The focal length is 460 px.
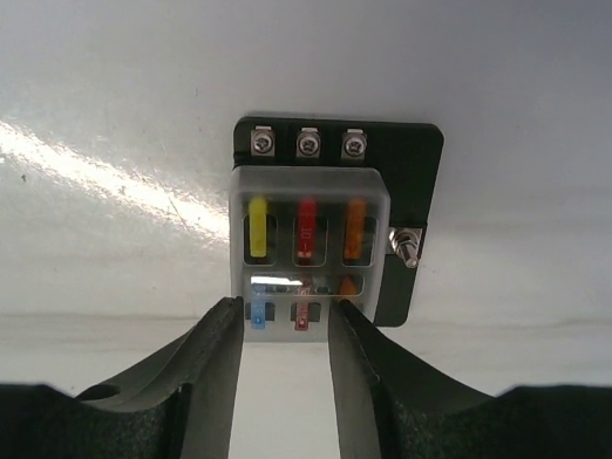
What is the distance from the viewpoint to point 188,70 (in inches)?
5.84

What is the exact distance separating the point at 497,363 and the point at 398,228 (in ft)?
0.300

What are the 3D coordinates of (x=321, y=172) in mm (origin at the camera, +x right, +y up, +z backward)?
(5, 18, -150)

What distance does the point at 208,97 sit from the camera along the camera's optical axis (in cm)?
15.2

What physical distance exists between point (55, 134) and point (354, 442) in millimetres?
140

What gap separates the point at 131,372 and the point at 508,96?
5.50 inches

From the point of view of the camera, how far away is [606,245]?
181 mm

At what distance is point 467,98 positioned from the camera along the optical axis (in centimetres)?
15.4

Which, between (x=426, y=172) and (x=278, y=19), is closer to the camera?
(x=278, y=19)

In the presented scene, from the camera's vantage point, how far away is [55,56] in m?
0.146

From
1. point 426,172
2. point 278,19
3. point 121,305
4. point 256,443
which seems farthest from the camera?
point 256,443

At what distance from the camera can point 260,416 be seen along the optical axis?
0.226 metres

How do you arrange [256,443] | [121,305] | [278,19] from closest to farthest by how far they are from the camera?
[278,19], [121,305], [256,443]

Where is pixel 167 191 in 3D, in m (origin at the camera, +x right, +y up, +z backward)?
(-0.051, 0.014, -0.168)

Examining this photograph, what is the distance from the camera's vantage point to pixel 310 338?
16.3 cm

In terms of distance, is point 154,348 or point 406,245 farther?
point 154,348

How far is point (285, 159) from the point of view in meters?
0.158

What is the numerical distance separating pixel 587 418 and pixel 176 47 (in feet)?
0.479

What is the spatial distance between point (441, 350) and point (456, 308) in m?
0.024

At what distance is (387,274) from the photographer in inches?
7.05

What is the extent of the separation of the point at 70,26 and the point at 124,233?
0.073m

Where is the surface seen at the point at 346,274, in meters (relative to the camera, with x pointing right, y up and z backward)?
(0.013, -0.015, -0.153)

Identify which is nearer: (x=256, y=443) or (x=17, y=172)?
(x=17, y=172)
